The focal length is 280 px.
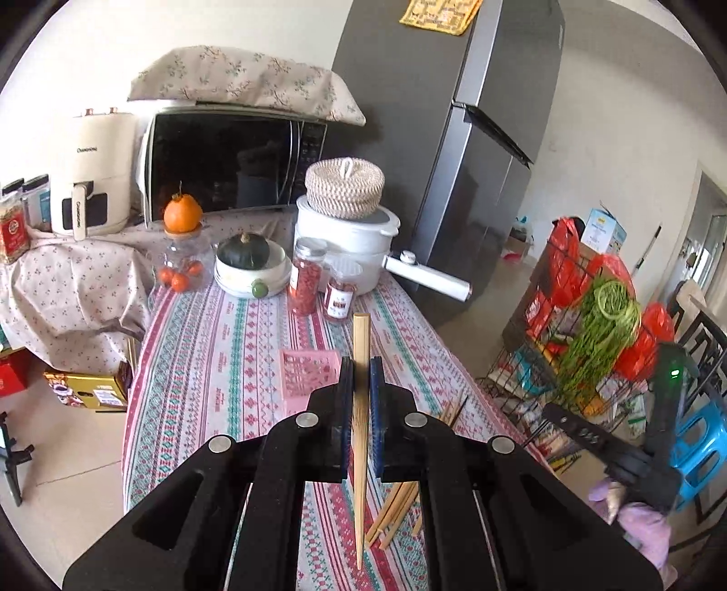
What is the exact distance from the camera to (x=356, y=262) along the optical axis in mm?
537

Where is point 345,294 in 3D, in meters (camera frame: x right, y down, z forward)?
(-0.033, -0.004, 0.518)

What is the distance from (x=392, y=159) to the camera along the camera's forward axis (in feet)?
2.447

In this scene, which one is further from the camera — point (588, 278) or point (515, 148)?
point (515, 148)

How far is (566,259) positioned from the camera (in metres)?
0.411

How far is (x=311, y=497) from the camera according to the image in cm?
26.7

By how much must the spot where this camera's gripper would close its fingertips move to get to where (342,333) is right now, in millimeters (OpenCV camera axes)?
(-40, 35, 412)

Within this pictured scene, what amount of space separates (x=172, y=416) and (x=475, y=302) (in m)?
1.475

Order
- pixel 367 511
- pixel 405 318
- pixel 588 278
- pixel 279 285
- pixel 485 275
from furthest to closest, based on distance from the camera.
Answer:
pixel 485 275, pixel 405 318, pixel 279 285, pixel 588 278, pixel 367 511

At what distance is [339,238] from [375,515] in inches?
18.75

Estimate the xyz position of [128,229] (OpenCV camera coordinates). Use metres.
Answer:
(-0.561, -0.160, 0.479)

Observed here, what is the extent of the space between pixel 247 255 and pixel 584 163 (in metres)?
2.886

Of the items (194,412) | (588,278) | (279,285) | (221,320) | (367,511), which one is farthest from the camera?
(279,285)

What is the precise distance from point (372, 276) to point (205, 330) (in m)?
0.373

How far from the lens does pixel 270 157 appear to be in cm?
60.3

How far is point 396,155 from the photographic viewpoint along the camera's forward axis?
732 mm

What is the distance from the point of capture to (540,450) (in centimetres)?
39.6

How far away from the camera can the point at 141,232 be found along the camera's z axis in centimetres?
49.2

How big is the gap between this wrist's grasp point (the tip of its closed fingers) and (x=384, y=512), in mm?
255

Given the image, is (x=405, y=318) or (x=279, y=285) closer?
(x=279, y=285)

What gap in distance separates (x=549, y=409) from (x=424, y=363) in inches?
12.10

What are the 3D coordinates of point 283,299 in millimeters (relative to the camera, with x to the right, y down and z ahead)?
(-170, 6, 582)

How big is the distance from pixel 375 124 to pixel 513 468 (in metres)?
0.904

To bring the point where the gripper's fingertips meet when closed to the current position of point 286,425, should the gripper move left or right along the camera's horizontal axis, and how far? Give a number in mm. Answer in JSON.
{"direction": "left", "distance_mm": 22}

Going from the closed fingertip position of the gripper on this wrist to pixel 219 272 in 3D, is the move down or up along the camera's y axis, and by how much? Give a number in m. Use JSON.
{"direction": "up", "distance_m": 0.083}

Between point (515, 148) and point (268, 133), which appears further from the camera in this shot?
point (515, 148)

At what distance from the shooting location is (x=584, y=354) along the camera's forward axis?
0.308 meters
